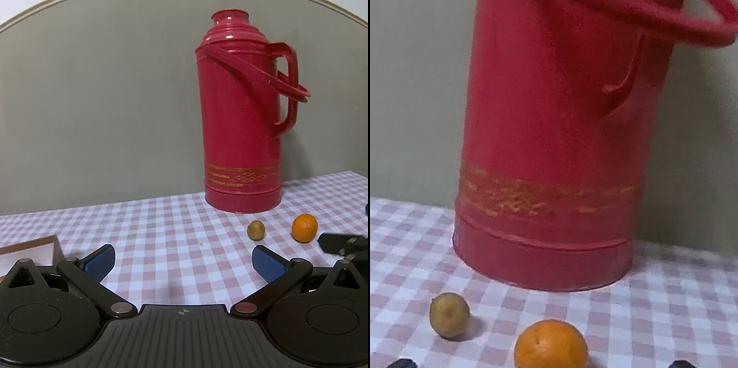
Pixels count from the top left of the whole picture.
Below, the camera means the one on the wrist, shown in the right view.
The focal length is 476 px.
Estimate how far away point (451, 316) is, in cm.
27.0
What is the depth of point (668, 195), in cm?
46.4
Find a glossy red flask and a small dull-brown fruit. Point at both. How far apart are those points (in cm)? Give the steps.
Glossy red flask: pixel (574, 78), depth ≈ 28.5 cm
Small dull-brown fruit: pixel (449, 315), depth ≈ 26.9 cm
Gap across the image ≈ 16.4 cm
Depth gap = 28.5 − 26.9 = 1.6 cm
Total distance = √(gap across the image² + depth gap²) = √(16.4² + 1.6²) = 16.5 cm
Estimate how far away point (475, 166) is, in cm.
34.0
